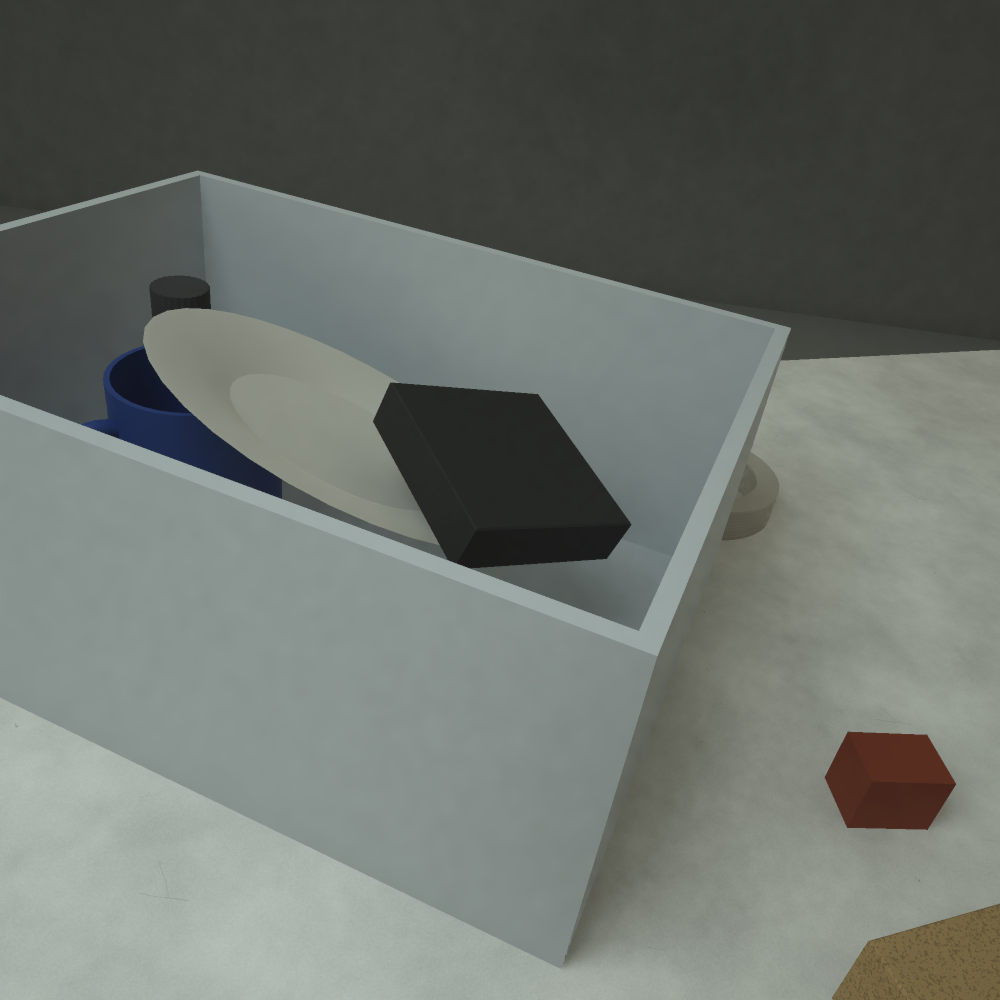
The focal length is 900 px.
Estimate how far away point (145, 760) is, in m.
0.404
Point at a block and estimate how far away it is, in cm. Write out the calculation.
Location: (888, 781)
Edge pixels: (888, 828), (892, 733)
Size in pixels = √((892 − 888)² + (828 − 733)²) = 95 px
Real size ≈ 4.5 cm
Distance = focal length × real size ÷ size in pixels = 900 × 4.5 ÷ 95 = 42.6 cm
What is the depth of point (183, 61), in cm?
251.2
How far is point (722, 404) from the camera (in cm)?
52.7
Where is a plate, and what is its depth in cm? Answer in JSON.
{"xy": [288, 409], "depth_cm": 45.1}
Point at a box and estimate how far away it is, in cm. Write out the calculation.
Location: (497, 477)
Edge pixels: (427, 385), (554, 562)
Size in pixels = √((554 − 427)² + (562 − 385)²) = 218 px
Real size ≈ 10.3 cm
Distance = focal length × real size ÷ size in pixels = 900 × 10.3 ÷ 218 = 42.5 cm
